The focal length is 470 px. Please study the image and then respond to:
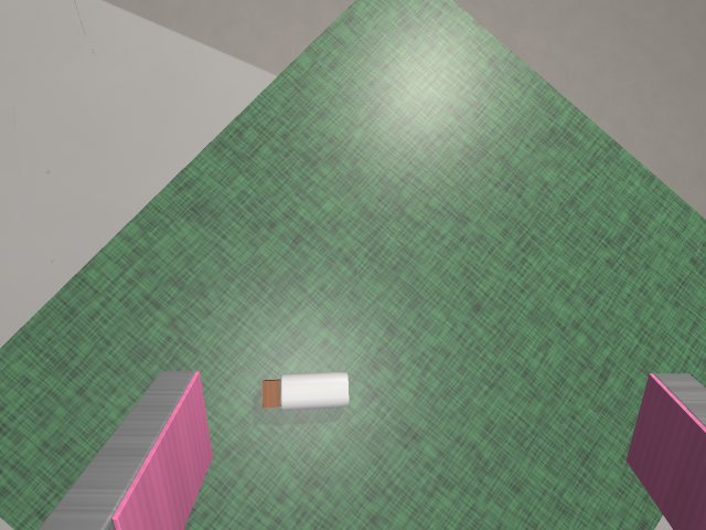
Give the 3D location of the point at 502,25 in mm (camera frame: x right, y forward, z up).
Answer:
(458, 1434, 732)

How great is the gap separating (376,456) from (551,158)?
0.240 meters

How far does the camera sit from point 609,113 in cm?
143.7

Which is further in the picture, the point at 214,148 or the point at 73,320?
the point at 214,148

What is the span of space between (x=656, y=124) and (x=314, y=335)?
1584 mm

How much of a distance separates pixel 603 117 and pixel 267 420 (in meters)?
1.512

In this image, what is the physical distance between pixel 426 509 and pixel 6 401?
0.256 m

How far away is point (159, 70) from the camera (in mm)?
310

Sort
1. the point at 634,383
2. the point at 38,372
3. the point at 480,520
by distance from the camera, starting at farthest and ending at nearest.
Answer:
the point at 634,383 → the point at 480,520 → the point at 38,372

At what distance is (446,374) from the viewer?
1.000ft

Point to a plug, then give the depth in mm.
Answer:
(307, 391), 276 mm

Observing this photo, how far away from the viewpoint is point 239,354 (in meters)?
0.289

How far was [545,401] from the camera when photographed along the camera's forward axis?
31.1 centimetres

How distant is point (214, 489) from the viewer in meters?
0.276

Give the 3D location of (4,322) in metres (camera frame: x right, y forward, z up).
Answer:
(-0.204, 0.275, -0.034)

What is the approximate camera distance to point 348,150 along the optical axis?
0.319m

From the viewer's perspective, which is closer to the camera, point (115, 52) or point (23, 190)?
point (23, 190)

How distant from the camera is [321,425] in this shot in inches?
11.39
